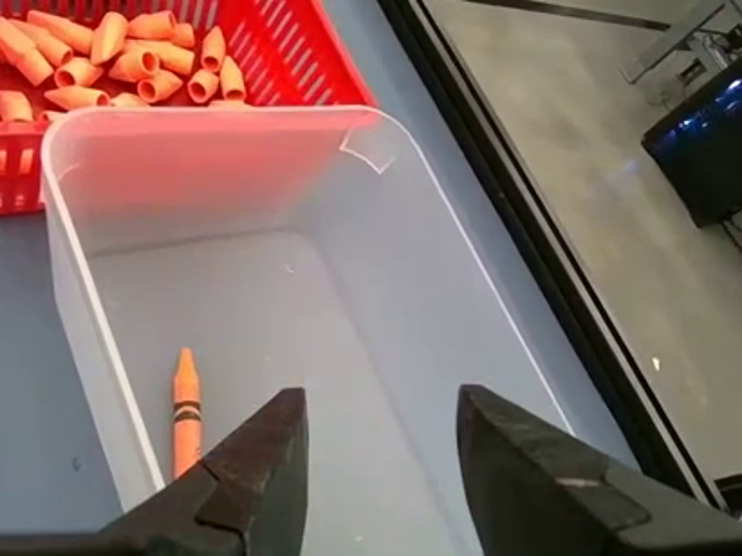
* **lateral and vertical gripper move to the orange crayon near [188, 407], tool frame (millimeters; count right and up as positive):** [-55, -35]
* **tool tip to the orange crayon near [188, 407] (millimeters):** 97
